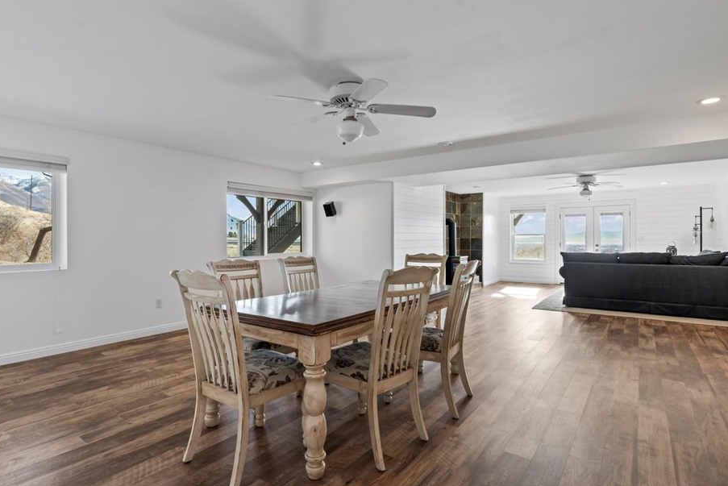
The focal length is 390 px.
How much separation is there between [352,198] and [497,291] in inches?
159

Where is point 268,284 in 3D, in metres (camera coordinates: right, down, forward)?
(-1.53, 0.65, 6.24)

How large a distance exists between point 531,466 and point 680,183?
8.52m

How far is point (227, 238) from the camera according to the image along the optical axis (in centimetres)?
577

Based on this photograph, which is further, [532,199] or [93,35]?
[532,199]

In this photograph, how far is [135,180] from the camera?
182 inches

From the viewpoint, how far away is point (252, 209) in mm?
6292

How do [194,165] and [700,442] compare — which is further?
[194,165]

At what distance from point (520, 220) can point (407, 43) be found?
9.11 meters

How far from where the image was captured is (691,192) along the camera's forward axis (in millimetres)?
8573

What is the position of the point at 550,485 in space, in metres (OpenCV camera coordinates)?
(0.89, 1.15, 1.92)

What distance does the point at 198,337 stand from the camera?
209 cm

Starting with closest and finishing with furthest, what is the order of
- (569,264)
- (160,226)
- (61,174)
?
1. (61,174)
2. (160,226)
3. (569,264)

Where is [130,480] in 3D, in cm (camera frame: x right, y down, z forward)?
(-115, 117, 194)

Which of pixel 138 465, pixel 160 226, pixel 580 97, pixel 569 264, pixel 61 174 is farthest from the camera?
pixel 569 264

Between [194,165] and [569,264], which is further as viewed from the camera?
[569,264]

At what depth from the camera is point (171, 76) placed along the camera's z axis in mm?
2801

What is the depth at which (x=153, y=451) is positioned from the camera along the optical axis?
219 cm

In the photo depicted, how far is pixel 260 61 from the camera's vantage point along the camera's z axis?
8.46ft

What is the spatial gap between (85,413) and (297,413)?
145cm

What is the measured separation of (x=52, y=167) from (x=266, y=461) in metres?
3.78

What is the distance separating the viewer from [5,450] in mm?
2219

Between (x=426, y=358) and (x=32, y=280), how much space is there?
393 cm
